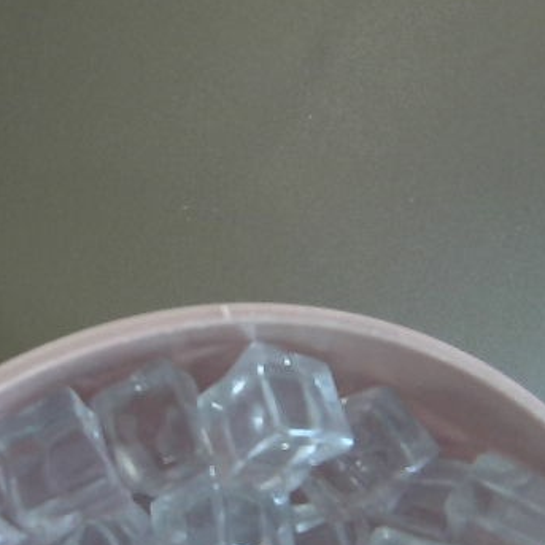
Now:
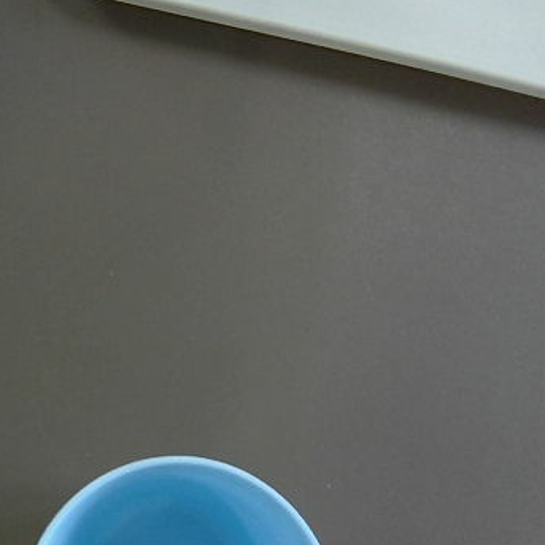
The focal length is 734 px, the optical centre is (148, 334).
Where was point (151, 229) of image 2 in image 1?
out of view
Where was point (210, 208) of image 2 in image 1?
out of view
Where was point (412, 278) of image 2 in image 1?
out of view
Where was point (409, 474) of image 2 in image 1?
out of view
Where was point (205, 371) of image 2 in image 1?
out of view
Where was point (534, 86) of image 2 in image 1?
out of view
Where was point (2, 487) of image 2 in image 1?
out of view
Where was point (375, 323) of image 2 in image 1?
out of view
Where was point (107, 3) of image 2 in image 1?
out of view
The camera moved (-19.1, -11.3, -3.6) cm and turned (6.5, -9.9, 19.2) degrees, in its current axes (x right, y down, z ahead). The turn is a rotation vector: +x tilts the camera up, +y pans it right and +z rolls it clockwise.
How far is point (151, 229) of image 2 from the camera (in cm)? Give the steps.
Match in image 1: out of view, so can't triangulate
Estimated depth: about 28.3 cm
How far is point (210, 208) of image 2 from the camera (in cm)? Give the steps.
Match in image 1: out of view, so can't triangulate
Estimated depth: about 28.5 cm
